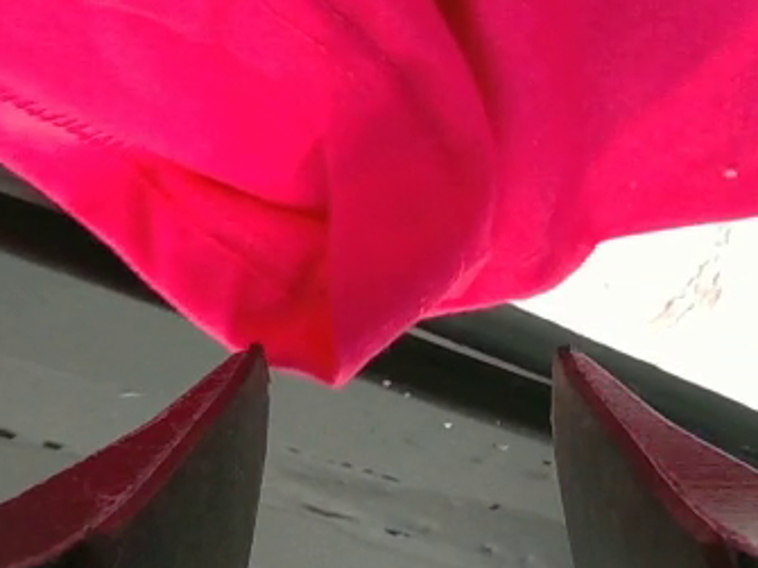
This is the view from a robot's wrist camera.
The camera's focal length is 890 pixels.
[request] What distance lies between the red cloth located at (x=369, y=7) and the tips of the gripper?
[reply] 2 inches
